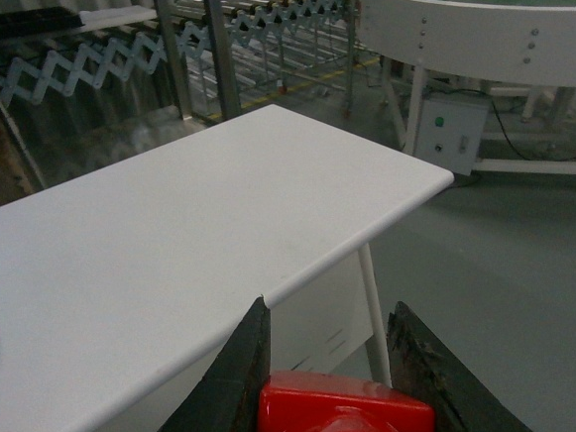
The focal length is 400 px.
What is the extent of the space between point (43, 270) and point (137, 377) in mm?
253

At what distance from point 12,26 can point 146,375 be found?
1.665m

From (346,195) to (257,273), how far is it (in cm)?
21.4

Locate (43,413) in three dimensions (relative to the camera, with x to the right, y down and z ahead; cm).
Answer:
(-23.3, 18.9, 37.6)

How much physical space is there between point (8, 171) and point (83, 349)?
902mm

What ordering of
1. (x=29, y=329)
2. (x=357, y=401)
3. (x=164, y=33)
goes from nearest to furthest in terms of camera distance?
(x=357, y=401) → (x=29, y=329) → (x=164, y=33)

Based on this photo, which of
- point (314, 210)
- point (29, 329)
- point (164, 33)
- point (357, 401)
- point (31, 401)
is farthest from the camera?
point (164, 33)

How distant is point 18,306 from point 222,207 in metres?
0.299

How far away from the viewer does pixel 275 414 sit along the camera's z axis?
2.94 inches

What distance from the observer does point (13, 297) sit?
0.508 m

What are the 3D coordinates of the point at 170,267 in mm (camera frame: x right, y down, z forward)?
(-157, 69, 530)

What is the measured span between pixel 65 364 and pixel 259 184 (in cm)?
38.6

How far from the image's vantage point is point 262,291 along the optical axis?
478 mm

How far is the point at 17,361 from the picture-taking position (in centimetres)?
42.8

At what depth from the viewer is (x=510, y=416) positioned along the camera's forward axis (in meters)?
0.065

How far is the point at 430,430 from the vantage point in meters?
0.073

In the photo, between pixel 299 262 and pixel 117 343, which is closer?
pixel 117 343

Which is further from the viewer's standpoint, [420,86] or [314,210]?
[420,86]

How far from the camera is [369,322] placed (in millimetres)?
894

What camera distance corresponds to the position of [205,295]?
1.575 ft

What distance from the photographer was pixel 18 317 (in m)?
0.479

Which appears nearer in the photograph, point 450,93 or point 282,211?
point 282,211

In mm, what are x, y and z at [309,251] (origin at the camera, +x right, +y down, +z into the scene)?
(29, 48, 531)
